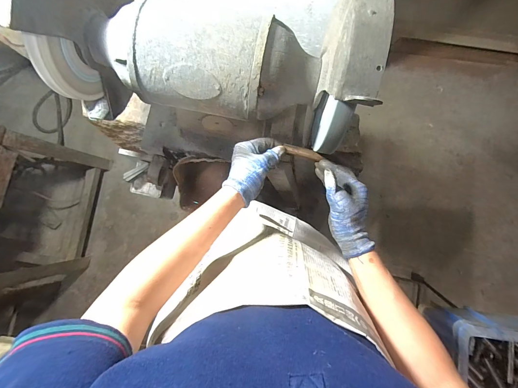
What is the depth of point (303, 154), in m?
0.460
